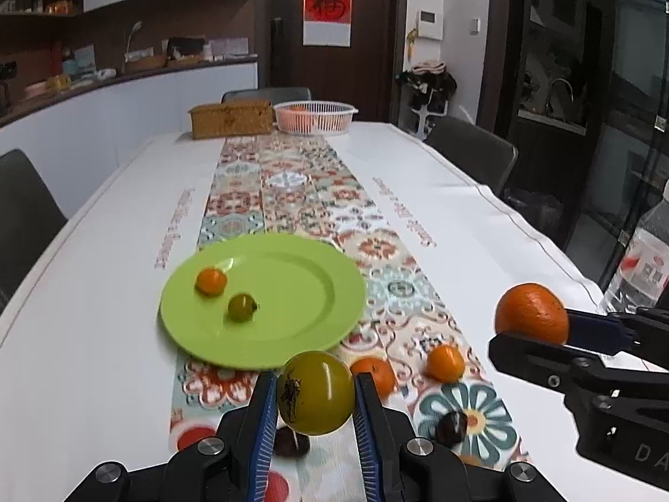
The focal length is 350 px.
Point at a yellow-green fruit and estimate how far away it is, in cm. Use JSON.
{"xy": [317, 395], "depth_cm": 10.2}
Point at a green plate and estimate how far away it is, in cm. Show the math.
Pixel: (307, 288)
Opposite edges: (166, 329), (359, 271)
Apparent span = sqrt((359 - 166)**2 + (329 - 271)**2) = 202 px
Physical span ~ 21.5 cm
Depth = focal length * physical span / apparent span = 350 * 21.5 / 202 = 37.3 cm
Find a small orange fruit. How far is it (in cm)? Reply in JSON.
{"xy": [529, 311], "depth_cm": 13.1}
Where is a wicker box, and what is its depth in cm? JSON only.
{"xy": [241, 116], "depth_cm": 93.3}
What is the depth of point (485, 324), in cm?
35.4
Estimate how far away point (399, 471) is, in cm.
7.3
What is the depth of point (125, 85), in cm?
147.7
